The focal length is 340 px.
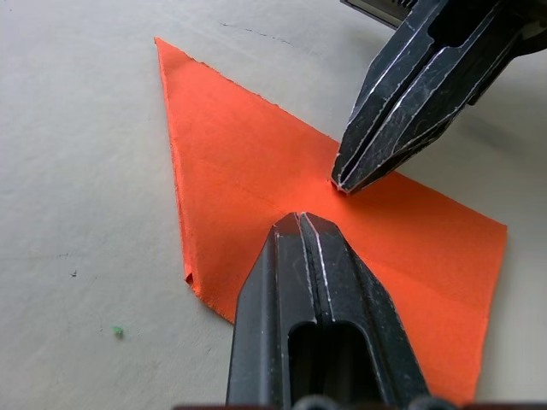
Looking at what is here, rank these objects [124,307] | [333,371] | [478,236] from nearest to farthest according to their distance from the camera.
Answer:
1. [333,371]
2. [124,307]
3. [478,236]

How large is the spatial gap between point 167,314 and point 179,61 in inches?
3.61

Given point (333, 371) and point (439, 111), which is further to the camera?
point (439, 111)

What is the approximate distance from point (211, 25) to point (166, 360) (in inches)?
5.03

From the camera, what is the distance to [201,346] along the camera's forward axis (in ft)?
0.272

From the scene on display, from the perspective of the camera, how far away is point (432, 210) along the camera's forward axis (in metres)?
0.115

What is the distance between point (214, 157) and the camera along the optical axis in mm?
104

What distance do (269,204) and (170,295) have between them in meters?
0.037

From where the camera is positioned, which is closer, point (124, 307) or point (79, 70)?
point (124, 307)

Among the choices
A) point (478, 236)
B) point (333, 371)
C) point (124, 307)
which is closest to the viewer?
point (333, 371)

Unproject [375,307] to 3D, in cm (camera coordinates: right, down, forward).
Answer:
(1.9, 1.9, 6.3)

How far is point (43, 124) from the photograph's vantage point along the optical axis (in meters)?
0.104

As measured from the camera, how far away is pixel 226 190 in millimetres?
98

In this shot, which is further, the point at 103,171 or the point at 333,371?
the point at 103,171

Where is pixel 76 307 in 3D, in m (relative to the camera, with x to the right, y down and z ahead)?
(-0.048, 0.025, 0.082)

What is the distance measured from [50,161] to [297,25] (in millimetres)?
115

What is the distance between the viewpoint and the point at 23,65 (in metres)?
0.115

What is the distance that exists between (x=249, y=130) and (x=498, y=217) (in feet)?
0.308

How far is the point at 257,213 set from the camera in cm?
9.7

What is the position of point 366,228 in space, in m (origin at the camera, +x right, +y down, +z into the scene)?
(0.029, 0.008, 0.106)

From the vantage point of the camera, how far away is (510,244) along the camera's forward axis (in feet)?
0.376

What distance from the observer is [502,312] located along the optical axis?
10.2 centimetres

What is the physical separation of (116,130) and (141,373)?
72mm
